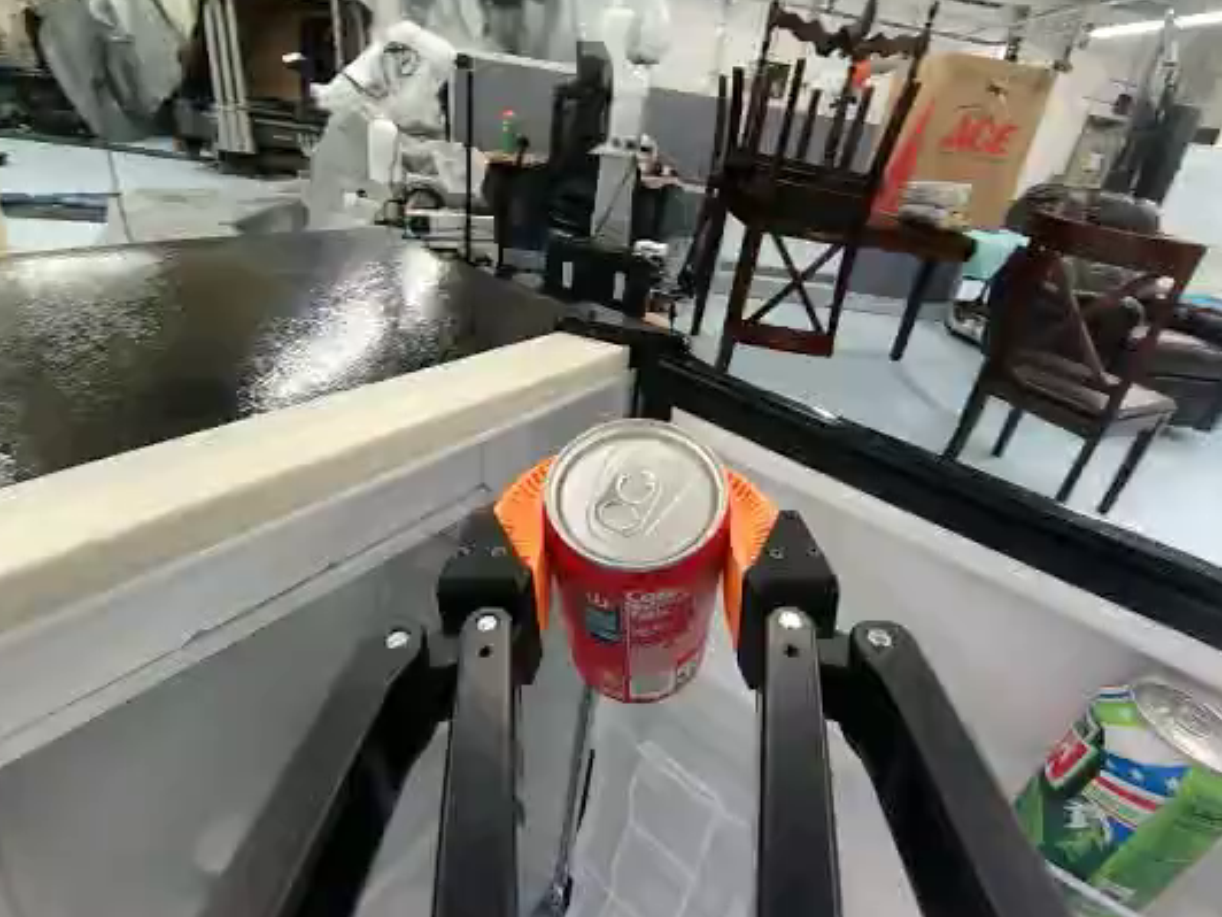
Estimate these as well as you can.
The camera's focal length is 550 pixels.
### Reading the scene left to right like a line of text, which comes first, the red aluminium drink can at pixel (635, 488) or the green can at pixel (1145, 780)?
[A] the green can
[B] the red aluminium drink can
[B]

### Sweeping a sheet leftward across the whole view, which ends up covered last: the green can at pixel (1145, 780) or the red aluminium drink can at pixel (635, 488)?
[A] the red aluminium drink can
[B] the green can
[A]

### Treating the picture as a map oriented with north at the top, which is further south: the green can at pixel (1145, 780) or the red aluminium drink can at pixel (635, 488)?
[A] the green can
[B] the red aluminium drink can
[A]

